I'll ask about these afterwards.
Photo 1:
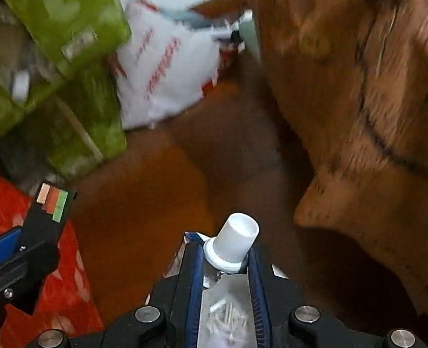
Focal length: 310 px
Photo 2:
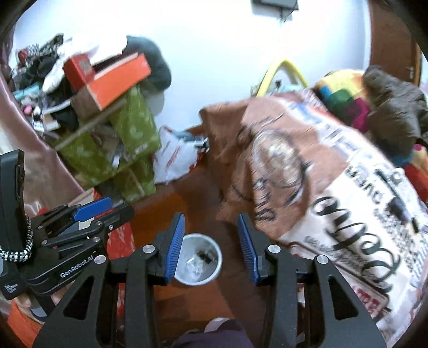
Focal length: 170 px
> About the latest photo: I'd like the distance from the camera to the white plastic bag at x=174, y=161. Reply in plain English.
The camera is separated from the white plastic bag at x=174, y=161 by 91.9 centimeters.
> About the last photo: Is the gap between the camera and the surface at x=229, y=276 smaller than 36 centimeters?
No.
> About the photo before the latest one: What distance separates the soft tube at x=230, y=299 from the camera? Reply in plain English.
The camera's distance to the soft tube at x=230, y=299 comes out to 54.0 centimeters.
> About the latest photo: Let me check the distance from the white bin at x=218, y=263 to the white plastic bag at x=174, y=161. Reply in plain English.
The distance separating the white bin at x=218, y=263 and the white plastic bag at x=174, y=161 is roughly 61.8 centimeters.
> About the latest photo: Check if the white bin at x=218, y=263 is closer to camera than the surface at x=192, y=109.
Yes.
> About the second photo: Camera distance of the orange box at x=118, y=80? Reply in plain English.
Looking through the camera, the orange box at x=118, y=80 is about 38.9 centimeters away.
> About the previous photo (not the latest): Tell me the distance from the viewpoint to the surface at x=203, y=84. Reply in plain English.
The depth at the surface at x=203, y=84 is 79.4 centimeters.
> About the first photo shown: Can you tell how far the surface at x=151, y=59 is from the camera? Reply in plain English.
Along the camera's viewing axis, the surface at x=151, y=59 is 70.0 centimeters out.
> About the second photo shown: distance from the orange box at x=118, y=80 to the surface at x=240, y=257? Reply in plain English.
From the orange box at x=118, y=80 to the surface at x=240, y=257 it is 81.0 centimeters.
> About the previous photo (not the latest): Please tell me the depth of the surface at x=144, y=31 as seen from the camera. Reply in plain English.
The photo places the surface at x=144, y=31 at a depth of 66.9 centimeters.
